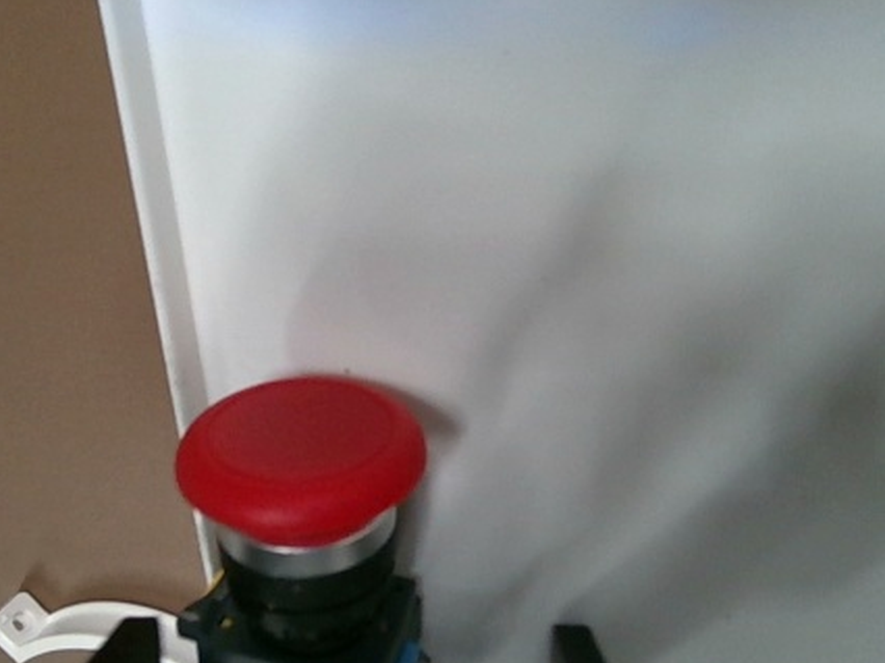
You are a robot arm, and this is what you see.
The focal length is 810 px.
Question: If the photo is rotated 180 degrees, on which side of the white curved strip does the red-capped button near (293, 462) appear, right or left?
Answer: left

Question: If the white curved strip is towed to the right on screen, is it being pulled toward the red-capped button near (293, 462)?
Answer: yes

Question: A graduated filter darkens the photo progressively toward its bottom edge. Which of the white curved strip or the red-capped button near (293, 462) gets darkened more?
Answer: the white curved strip

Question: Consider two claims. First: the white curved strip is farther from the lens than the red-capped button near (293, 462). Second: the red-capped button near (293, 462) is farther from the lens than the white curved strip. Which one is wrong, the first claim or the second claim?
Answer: the second claim

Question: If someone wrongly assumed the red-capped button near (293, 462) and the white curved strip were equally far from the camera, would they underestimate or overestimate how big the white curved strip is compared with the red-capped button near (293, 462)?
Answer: underestimate

